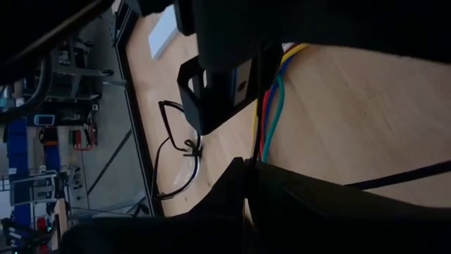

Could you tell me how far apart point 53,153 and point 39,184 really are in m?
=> 0.5 m
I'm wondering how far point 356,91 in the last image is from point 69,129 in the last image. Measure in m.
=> 4.6 m
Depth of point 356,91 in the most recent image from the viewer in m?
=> 0.2 m
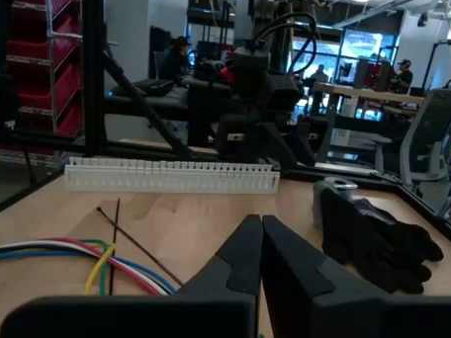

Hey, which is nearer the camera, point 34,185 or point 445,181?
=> point 34,185
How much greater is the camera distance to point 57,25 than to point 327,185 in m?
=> 1.6 m
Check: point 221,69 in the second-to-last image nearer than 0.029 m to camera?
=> nope
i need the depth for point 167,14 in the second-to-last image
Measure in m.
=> 0.4 m
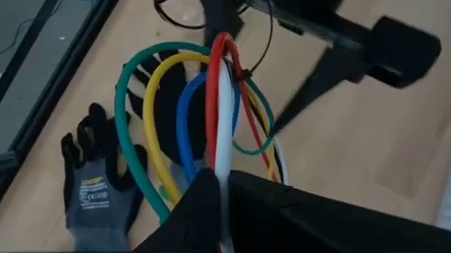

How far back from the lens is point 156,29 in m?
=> 0.5 m
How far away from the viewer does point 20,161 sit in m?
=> 0.5 m
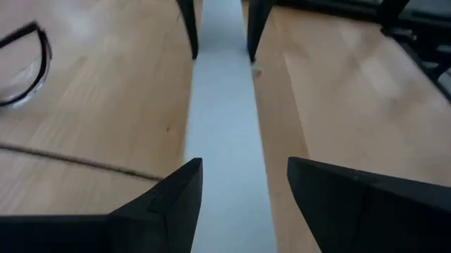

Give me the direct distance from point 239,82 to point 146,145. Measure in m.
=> 0.1 m
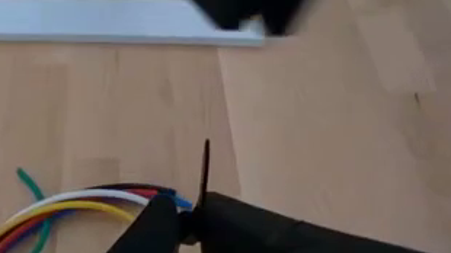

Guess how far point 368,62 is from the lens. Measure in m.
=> 0.4 m
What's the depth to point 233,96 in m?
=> 0.4 m
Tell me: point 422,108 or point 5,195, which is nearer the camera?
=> point 5,195
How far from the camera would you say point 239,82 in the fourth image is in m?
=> 0.2 m
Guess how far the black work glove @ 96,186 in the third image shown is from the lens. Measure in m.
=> 0.4 m
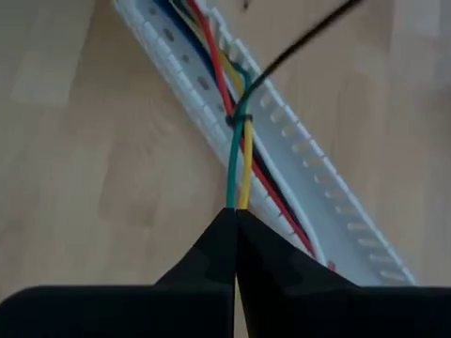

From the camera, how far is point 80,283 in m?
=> 0.2 m
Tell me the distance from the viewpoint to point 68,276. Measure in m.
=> 0.2 m
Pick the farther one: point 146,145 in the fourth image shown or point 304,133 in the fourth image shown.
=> point 304,133 in the fourth image shown
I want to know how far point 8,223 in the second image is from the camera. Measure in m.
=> 0.4 m
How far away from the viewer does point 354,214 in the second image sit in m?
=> 0.5 m
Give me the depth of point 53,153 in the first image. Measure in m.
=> 3.8 m
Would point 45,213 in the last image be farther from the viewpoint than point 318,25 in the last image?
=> nope
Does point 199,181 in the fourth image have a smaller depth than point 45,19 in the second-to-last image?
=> yep
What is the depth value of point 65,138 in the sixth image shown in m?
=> 0.2 m
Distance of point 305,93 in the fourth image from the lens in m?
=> 0.3 m
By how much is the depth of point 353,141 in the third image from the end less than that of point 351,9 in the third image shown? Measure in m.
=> 0.2 m
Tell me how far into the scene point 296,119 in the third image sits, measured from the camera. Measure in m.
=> 0.4 m
